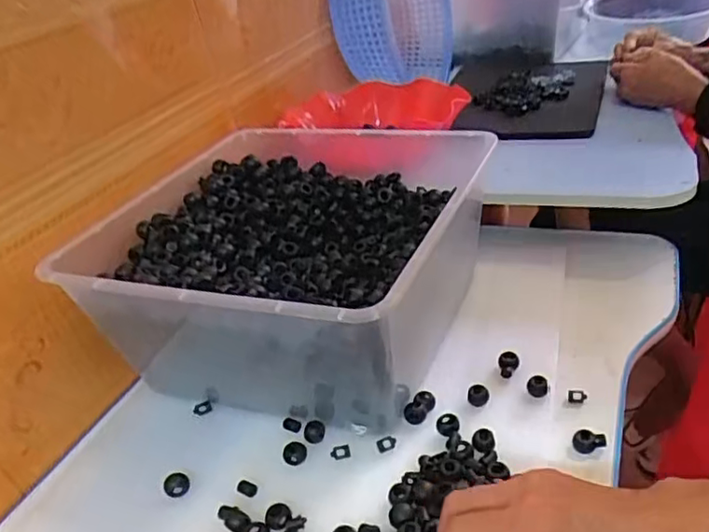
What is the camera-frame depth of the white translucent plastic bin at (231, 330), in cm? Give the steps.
Edge pixels: (37, 275), (473, 275)
True size parallel to the image plane ~ 41.0 cm
Size in the image = 473 - 37 = 436 px
Focal length ~ 600 px
Depth = focal length * true size / size in the image = 600 * 41.0 / 436 = 56.4 cm
